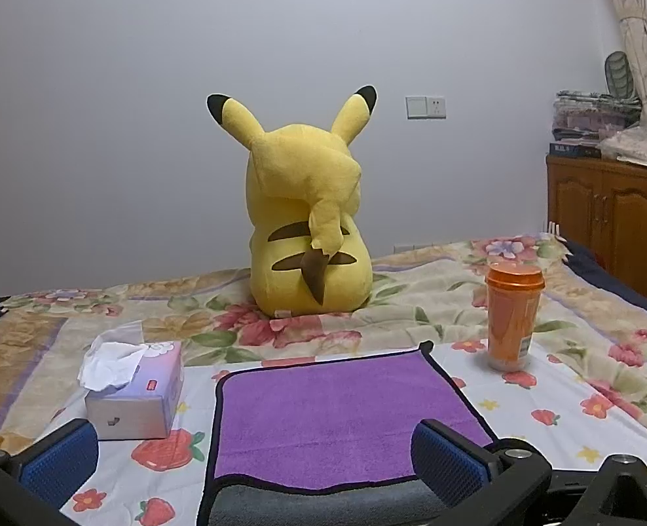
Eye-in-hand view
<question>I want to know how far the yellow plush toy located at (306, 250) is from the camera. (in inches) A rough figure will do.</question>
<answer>34</answer>
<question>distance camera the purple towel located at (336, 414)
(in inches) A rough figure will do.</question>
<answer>21</answer>
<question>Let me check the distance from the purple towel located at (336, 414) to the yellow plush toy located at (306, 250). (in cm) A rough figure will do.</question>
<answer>40</answer>
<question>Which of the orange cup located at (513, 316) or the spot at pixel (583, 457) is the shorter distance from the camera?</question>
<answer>spot at pixel (583, 457)</answer>
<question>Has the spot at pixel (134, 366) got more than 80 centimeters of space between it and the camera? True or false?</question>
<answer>False.</answer>
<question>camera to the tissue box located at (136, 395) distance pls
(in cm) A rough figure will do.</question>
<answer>48</answer>
